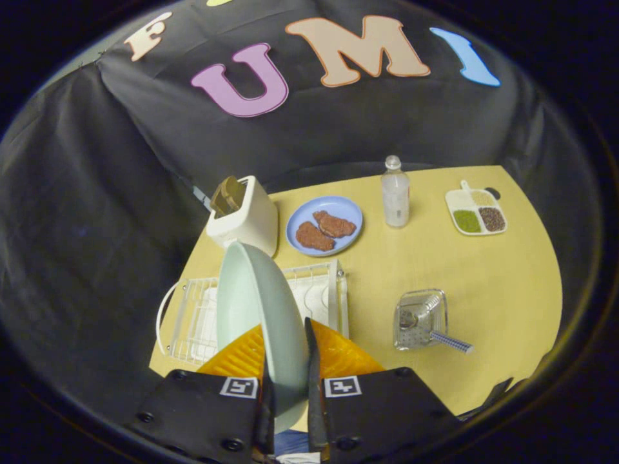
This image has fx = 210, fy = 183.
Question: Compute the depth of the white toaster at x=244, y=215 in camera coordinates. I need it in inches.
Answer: The white toaster at x=244, y=215 sits about 17.7 inches away.

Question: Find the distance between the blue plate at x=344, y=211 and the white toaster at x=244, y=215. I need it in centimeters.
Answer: Roughly 26.2 centimeters in a straight line.

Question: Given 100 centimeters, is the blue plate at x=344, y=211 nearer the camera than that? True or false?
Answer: True

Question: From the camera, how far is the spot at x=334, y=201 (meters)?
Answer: Close to 0.585 meters.

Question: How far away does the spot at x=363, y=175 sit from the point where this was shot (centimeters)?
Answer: Close to 78.0 centimeters.

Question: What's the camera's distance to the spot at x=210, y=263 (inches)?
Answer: It's 23.7 inches away.

